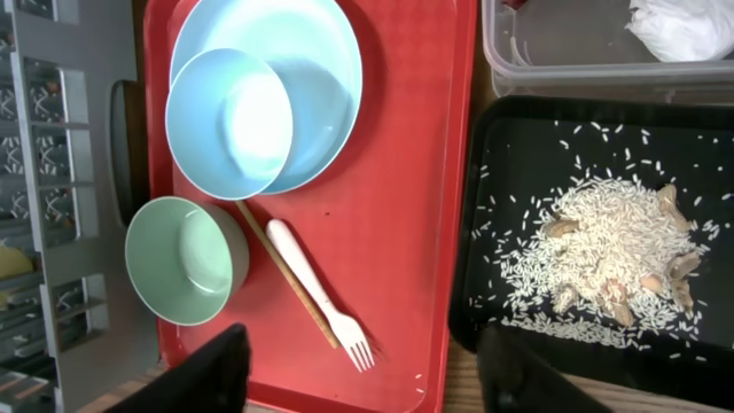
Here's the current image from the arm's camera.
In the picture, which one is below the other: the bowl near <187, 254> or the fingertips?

the fingertips

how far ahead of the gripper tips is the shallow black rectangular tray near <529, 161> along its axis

approx. 19.8cm

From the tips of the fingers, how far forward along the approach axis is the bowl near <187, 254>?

approx. 25.3cm

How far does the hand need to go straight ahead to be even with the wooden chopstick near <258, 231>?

approx. 23.4cm

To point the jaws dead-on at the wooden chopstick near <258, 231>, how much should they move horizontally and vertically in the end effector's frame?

10.0cm to the left and 9.5cm down

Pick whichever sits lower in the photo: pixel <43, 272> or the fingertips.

the fingertips

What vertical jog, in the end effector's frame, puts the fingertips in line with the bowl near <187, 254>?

13.2cm down

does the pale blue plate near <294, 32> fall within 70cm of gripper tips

yes

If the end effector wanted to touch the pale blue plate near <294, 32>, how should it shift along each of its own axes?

6.1cm to the left, 7.4cm up and 27.5cm forward

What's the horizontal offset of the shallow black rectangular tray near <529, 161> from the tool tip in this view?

12.4cm to the right

